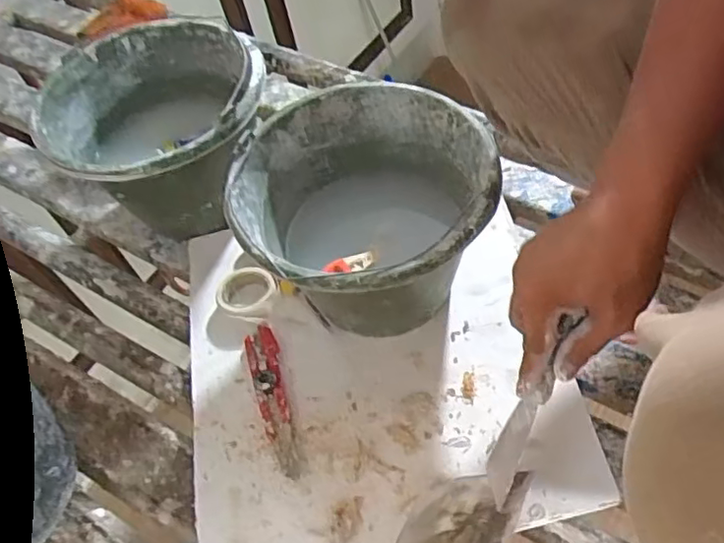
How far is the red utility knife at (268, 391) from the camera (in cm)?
62.9
